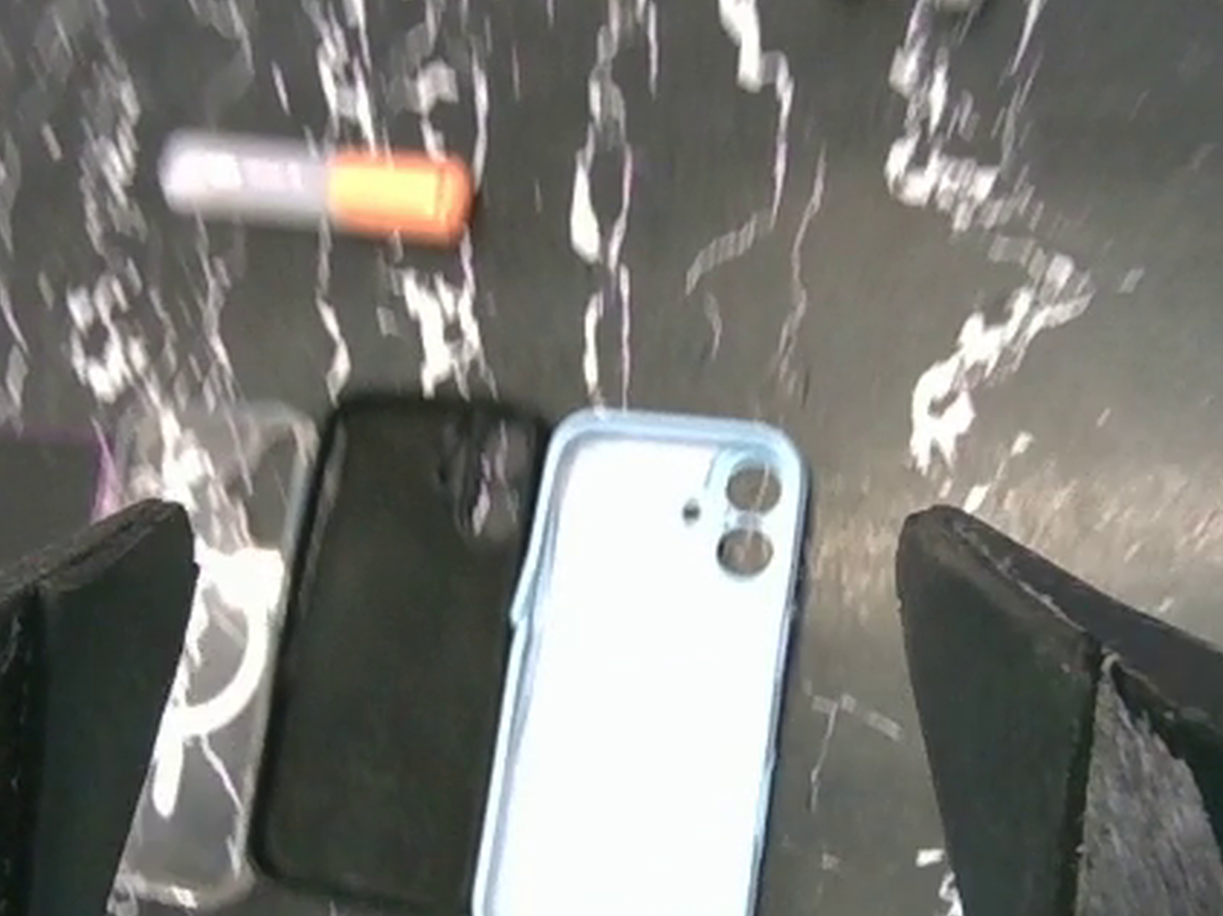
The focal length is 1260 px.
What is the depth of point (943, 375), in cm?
34.6
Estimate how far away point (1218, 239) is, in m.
0.33
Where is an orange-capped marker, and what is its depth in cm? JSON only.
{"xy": [230, 175], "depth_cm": 43.1}
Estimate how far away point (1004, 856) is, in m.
0.11
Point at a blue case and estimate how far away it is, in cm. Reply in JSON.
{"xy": [641, 711], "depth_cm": 34.4}
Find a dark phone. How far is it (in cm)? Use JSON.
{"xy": [401, 589], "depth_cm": 38.0}
